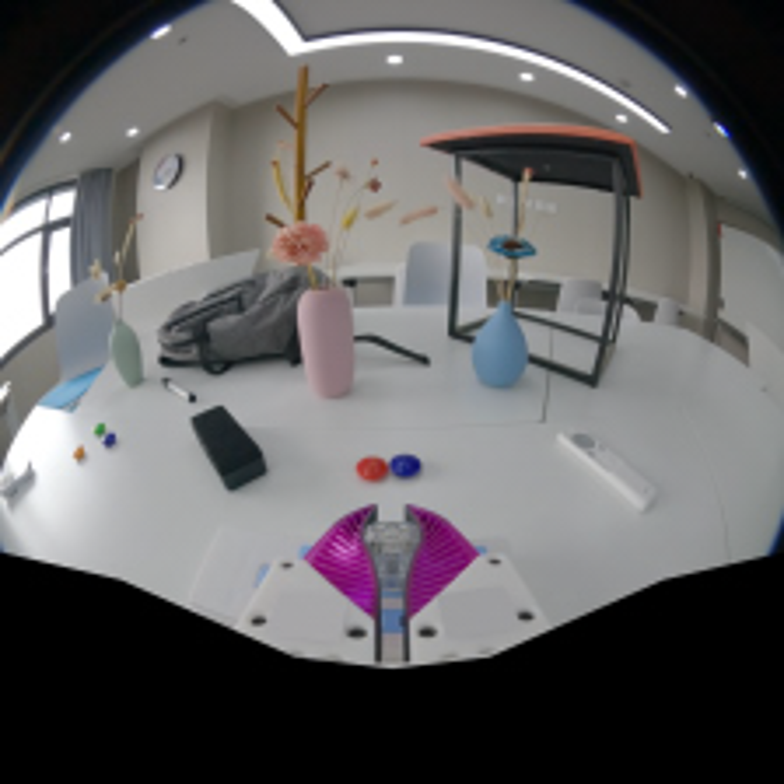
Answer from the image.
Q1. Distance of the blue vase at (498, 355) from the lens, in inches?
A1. around 16.9 inches

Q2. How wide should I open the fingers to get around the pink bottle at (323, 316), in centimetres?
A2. around 6.8 centimetres

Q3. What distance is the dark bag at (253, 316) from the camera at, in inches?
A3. around 20.3 inches

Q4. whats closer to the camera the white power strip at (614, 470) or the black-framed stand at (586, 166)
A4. the white power strip

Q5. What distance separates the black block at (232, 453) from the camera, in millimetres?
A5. around 276 millimetres

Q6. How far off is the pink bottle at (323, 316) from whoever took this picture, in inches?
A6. around 15.2 inches

